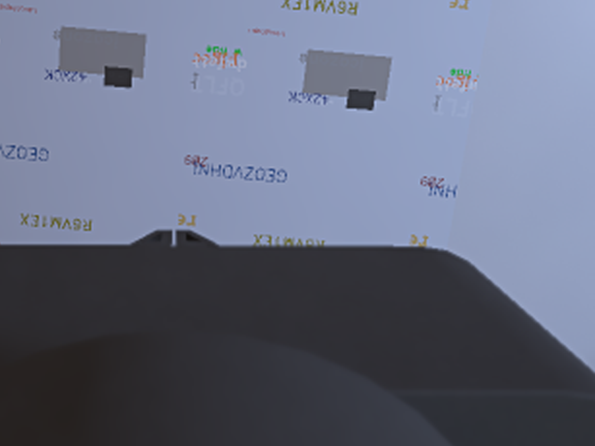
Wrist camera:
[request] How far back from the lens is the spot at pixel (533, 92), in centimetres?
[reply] 24.6 centimetres
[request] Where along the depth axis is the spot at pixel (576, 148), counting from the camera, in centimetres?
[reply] 25.5 centimetres
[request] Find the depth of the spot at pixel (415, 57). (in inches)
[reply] 9.2 inches
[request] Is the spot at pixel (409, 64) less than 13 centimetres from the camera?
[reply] No
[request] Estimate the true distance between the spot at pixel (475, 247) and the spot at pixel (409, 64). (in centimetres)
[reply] 7.5 centimetres
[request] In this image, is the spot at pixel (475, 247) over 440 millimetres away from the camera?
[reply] No
